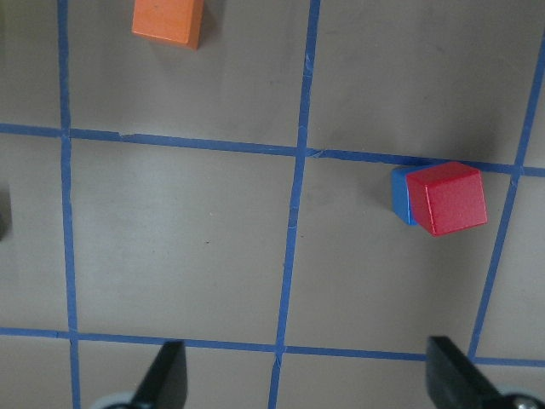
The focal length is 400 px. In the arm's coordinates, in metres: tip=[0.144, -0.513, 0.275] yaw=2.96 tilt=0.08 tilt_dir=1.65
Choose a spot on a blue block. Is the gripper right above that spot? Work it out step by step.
Blue block: pixel (400, 191)
Spot straight below the gripper: (280, 209)
Offset right in the image ≈ 0.122 m
Offset up in the image ≈ 0.020 m
Image right, in the arm's axes = (cos(yaw), sin(yaw)) = (cos(2.96), sin(2.96)) = (-0.984, 0.181)
Image up, in the arm's axes = (-sin(yaw), cos(yaw)) = (-0.181, -0.984)
Move = offset right · image right + offset up · image up = 0.122 · (-0.984, 0.181) + 0.020 · (-0.181, -0.984) = (-0.124, 0.002) m
Goal = tip + move = (0.144, -0.513) + (-0.124, 0.002) = (0.020, -0.511) m
Distance to move = √((-0.124)² + 0.002²) = 0.124 m
Lined up (within 0.02 m)? 0.124 ≥ 0.02, so no
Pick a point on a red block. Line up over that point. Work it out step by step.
Red block: pixel (445, 192)
Spot straight below the gripper: (280, 209)
Offset right in the image ≈ 0.139 m
Offset up in the image ≈ 0.031 m
Image right, in the arm's axes = (cos(yaw), sin(yaw)) = (cos(2.96), sin(2.96)) = (-0.984, 0.181)
Image up, in the arm's axes = (-sin(yaw), cos(yaw)) = (-0.181, -0.984)
Move = offset right · image right + offset up · image up = 0.139 · (-0.984, 0.181) + 0.031 · (-0.181, -0.984) = (-0.142, -0.005) m
Goal = tip + move = (0.144, -0.513) + (-0.142, -0.005) = (0.002, -0.518) m
Distance to move = √((-0.142)² + (-0.005)²) = 0.142 m
Lined up before the move (within 0.02 m)? 0.142 ≥ 0.02, so no
